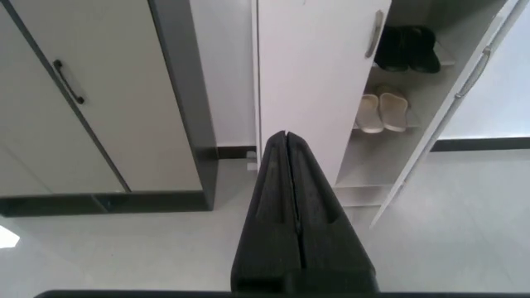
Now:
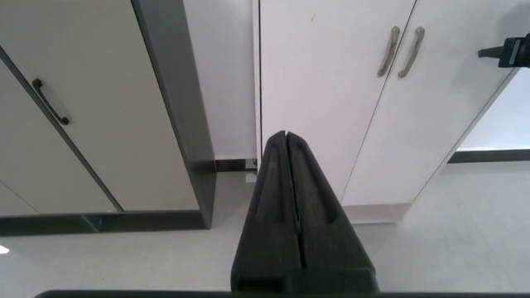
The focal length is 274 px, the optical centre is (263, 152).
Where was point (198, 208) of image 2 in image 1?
[201, 189]
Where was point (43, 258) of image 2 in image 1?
[55, 237]
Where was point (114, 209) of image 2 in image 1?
[122, 190]
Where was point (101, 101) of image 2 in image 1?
[114, 81]
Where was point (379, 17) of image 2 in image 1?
[364, 2]
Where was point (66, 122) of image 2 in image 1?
[81, 101]
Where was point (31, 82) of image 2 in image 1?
[51, 62]
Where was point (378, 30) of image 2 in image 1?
[363, 13]
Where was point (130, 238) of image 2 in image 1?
[136, 220]
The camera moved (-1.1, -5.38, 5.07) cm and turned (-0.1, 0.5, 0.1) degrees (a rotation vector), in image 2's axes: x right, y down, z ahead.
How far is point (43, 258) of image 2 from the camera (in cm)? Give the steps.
Same point in image 1: (55, 237)
Lens distortion: small
With the camera's turn undone = (55, 237) rotated by (0.1, -0.5, -0.1) degrees = (51, 237)
Parallax in y = 237 - 258 = -21 px
Pixels from centre = 237 - 152 = 85 px
Depth = (focal length * move down - pixels from centre * move ahead) / parallax = (274 * (-5.38) - 85 * 5.07) / (-21) = (-1474.12 - 430.95) / (-21) = -1905.07 / (-21) = 90.7 cm
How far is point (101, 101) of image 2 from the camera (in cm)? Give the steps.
Same point in image 1: (114, 81)
Lens distortion: small
With the camera's turn undone = (114, 81) rotated by (0.1, -0.5, -0.1) degrees = (111, 80)
Parallax in y = 80 - 101 = -21 px
Pixels from centre = 80 - 152 = -72 px
Depth = (focal length * move down - pixels from centre * move ahead) / parallax = (274 * (-5.38) - (-72) * 5.07) / (-21) = (-1474.12 - (-365.04)) / (-21) = -1109.08 / (-21) = 52.8 cm
